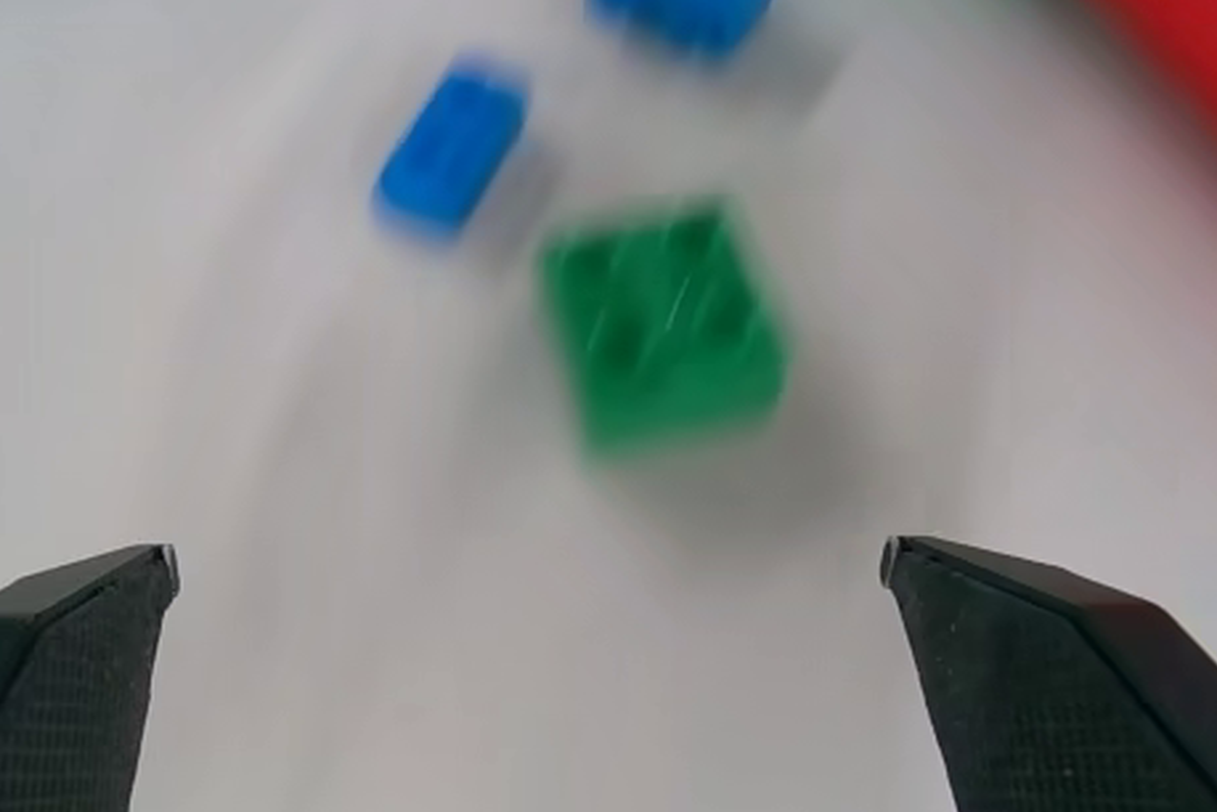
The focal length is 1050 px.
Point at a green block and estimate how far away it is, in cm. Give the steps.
Pixel: (669, 333)
Opposite edges: (641, 218), (690, 430)
Size in pixels = sqrt((690 - 641)^2 + (430 - 218)^2) = 218 px
Real size ≈ 3.4 cm
Distance from the camera = focal length * real size / size in pixels = 1050 * 3.4 / 218 = 16.4 cm
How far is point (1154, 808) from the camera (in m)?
0.064
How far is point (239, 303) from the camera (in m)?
0.189
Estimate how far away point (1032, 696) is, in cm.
7.8
